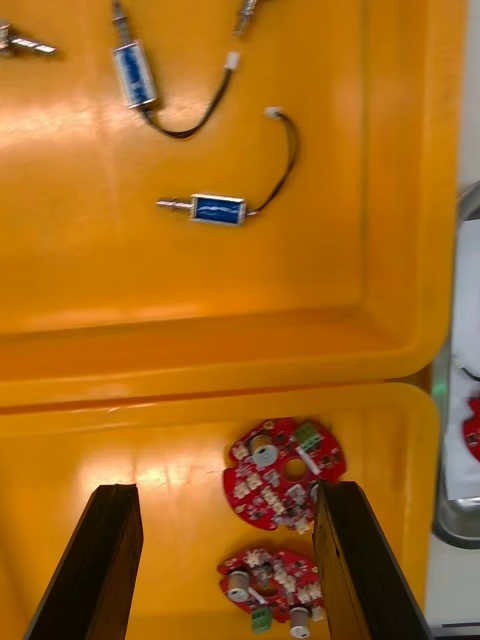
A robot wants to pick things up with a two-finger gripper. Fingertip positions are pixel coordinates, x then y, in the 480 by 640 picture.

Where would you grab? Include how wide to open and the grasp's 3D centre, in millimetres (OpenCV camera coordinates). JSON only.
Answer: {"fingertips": [[199, 239], [203, 175]], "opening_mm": 37, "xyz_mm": [-17, -62, 237]}

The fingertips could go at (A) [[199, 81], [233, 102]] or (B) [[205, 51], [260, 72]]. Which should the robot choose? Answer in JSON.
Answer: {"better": "B", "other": "slips"}

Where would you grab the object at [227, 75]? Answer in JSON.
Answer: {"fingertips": [[207, 62], [252, 80]]}

